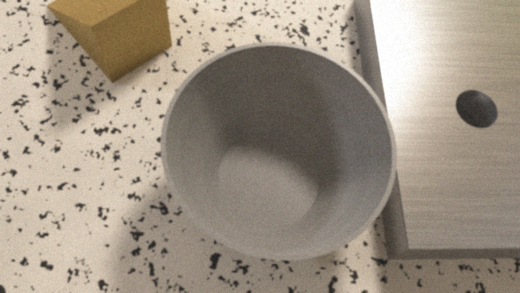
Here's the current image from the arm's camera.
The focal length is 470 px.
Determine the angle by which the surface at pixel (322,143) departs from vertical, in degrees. 31
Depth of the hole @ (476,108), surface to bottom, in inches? 0.9
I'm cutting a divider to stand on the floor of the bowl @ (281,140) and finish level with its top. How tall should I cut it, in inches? 2.1
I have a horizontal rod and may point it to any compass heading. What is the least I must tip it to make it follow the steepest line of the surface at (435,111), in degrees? 0
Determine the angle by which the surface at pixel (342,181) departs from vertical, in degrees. 29
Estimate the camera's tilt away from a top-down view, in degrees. 24
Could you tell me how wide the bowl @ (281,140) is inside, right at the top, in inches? 4.2
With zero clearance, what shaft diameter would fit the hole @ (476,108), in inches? 1.0
